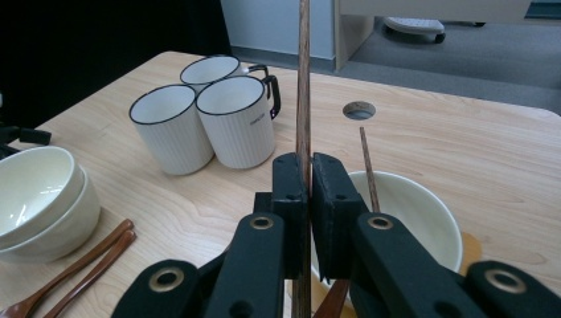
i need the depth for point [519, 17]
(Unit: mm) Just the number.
1133

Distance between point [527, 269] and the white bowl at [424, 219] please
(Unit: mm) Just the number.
102

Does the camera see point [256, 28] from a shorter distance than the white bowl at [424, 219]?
no

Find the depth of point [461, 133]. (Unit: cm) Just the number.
37.9

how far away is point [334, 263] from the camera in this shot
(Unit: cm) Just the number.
7.8

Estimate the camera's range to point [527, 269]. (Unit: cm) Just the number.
25.0

